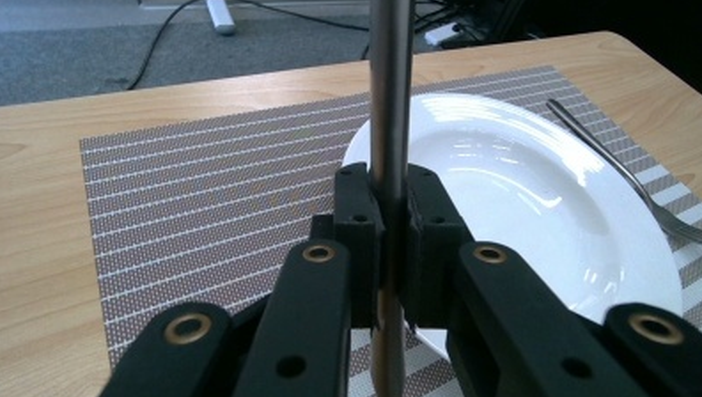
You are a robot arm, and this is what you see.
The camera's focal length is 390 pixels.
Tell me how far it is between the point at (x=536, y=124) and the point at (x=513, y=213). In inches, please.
Approximately 2.9 in.
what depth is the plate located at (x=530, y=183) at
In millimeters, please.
The plate located at (x=530, y=183) sits about 281 mm away.
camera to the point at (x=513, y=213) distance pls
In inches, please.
Maybe 10.5 in.
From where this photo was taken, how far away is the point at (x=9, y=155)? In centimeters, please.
It's 23.1 cm away.
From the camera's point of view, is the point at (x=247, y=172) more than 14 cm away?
Yes
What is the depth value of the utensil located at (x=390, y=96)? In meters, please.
The utensil located at (x=390, y=96) sits about 0.084 m away.
